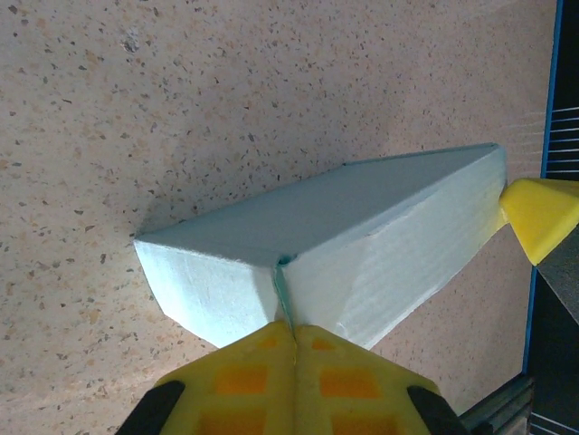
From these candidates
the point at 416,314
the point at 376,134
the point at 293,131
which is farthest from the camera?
the point at 416,314

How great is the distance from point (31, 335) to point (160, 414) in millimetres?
115

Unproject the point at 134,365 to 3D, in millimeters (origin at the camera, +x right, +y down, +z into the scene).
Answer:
(-72, 69, 161)

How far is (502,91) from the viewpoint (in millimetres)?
445

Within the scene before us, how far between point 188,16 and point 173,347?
0.529ft

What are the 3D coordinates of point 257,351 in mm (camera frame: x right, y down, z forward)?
(-7, 29, 75)

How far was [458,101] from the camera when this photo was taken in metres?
0.363

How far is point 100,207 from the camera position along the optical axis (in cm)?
14.9

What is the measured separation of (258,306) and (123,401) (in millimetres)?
111

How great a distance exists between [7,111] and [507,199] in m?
0.216

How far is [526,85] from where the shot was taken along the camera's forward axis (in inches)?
19.95

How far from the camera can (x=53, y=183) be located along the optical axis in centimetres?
13.7

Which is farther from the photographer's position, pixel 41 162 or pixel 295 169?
pixel 295 169

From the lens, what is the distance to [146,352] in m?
0.164

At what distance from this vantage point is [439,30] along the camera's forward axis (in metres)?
0.328

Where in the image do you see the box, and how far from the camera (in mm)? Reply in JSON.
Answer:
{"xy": [362, 217], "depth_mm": 110}

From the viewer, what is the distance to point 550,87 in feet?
1.959

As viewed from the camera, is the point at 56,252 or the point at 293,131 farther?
the point at 293,131
